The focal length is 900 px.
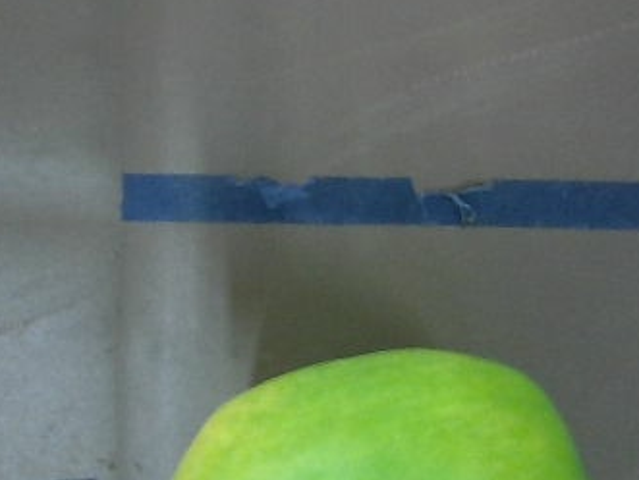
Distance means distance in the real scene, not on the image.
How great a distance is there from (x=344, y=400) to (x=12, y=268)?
0.07 meters

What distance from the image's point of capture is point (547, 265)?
18.4 centimetres

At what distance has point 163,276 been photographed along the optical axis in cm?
18.4

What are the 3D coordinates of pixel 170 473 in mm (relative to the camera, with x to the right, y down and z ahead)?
(-32, 50, 194)

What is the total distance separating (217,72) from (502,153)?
0.193ft

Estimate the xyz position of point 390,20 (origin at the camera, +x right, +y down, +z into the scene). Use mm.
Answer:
(14, -43, 172)

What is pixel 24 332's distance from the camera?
0.19 metres

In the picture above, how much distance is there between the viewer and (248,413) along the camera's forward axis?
0.17m

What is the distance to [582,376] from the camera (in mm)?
190

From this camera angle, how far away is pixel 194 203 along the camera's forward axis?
0.18 metres

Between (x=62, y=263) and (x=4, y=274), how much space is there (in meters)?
0.01

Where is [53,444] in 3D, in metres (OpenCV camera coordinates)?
(-0.057, 0.043, 0.193)

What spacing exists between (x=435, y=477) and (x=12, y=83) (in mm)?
109

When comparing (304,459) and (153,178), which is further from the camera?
(153,178)

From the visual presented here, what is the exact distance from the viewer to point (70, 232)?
182mm

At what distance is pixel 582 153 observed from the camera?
17.9cm

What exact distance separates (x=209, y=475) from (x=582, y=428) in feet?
0.26

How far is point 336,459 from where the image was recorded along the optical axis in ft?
0.52

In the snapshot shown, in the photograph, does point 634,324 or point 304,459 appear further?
point 634,324

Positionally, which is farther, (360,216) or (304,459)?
(360,216)

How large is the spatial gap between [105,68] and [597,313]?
11.1 cm
